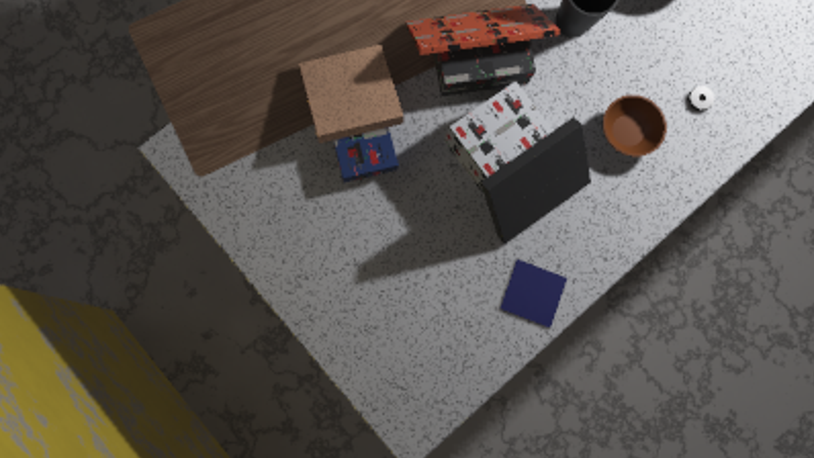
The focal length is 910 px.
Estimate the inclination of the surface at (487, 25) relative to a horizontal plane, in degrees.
50
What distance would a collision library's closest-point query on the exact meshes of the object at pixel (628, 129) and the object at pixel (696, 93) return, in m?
0.05
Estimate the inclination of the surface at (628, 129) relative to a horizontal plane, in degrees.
0
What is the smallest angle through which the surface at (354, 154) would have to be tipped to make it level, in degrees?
0
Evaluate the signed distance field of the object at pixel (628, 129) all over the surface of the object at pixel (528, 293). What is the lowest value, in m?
0.17
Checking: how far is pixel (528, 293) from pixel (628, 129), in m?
0.25
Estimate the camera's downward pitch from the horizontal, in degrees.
81
